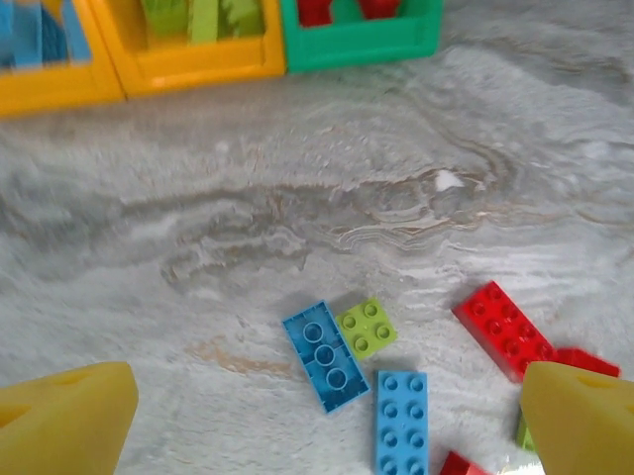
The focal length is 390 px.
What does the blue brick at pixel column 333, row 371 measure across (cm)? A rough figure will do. 3 centimetres.
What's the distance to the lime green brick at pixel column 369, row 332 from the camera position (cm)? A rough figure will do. 25 centimetres.
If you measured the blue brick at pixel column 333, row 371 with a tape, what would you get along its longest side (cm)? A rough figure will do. 6 centimetres.
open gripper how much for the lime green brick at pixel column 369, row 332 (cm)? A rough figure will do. 3 centimetres.
